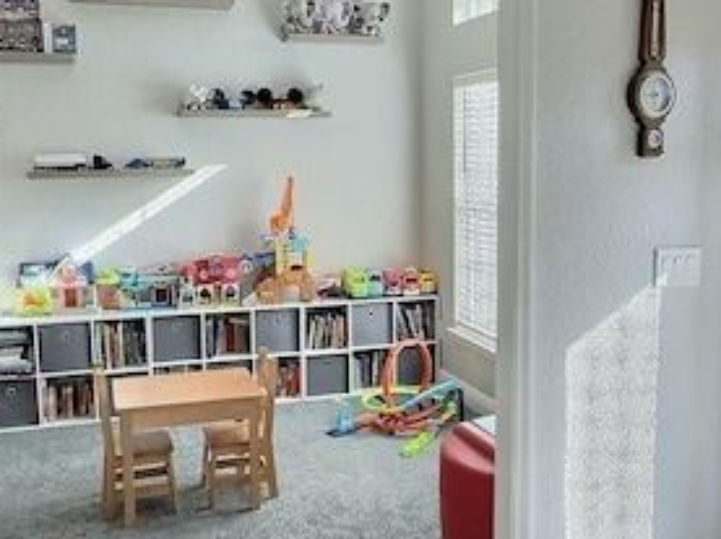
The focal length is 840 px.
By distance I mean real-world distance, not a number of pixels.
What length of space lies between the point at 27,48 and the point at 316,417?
107 inches

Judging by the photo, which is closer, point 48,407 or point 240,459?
point 240,459

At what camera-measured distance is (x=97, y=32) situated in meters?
5.19

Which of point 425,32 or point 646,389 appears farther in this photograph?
point 425,32

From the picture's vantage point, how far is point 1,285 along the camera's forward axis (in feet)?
17.1

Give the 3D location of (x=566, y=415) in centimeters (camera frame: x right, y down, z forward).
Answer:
(65, 46, 260)

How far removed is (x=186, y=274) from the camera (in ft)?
17.8

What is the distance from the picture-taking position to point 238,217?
554 centimetres

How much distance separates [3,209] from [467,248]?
2.80 metres

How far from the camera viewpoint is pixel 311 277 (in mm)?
5616

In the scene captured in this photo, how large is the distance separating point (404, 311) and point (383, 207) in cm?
74

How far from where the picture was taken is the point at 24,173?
5.17m

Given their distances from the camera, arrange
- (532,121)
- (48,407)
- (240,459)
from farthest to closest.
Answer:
(48,407) → (240,459) → (532,121)

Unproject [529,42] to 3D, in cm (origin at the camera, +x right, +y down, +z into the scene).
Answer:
(50, -66, 241)

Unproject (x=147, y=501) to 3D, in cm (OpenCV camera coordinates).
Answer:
(-96, 106, 392)

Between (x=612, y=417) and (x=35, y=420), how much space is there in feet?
11.9

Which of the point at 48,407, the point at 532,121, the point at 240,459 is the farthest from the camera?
the point at 48,407

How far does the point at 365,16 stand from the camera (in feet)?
18.0

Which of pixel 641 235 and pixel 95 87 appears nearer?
pixel 641 235

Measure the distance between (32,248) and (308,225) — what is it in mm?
1691

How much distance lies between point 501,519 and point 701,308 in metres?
0.96

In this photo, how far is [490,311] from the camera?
201 inches

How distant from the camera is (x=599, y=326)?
260cm
